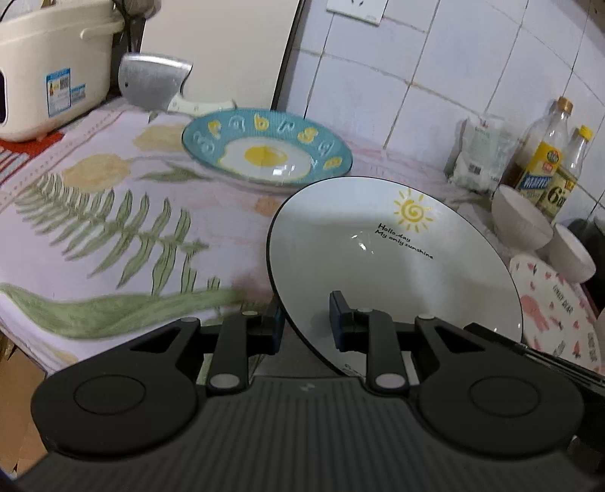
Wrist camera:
**Can you tell how far the spot at (75, 132) is from the camera?
[A] 0.291 metres
[B] 0.526 metres
[C] 0.161 metres
[D] 0.952 metres**
A

**Estimate the true distance between the spot at (235, 112) and the spot at (71, 309).
[A] 0.320 metres
[B] 0.574 metres
[C] 0.178 metres**
A

**0.17 metres — is the spot at (235, 112) closer than that to the camera?
[A] No
[B] Yes**
A

**Using depth, how far is the spot at (318, 90) from the spot at (512, 61)?
[A] 0.357 metres
[B] 0.175 metres
[C] 0.728 metres
[D] 1.484 metres**
A

**So how far is the spot at (370, 175) from the spot at (75, 132)?
[A] 0.147 metres
[B] 0.253 metres
[C] 0.437 metres
[D] 0.085 metres**
C

**If I'm looking through this camera, how far away is the spot at (71, 309)?
[A] 0.095 metres
[B] 0.205 metres
[C] 0.301 metres
[D] 0.139 metres**
D

